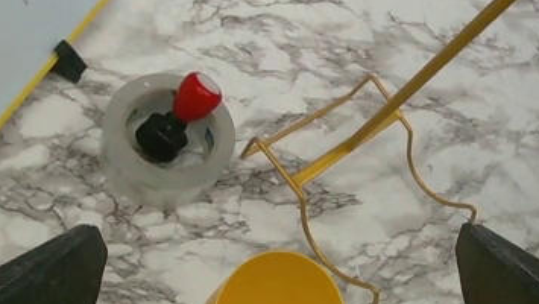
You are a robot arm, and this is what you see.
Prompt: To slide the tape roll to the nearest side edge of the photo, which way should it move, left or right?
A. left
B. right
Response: A

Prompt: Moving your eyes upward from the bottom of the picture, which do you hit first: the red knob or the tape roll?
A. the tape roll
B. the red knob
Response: A

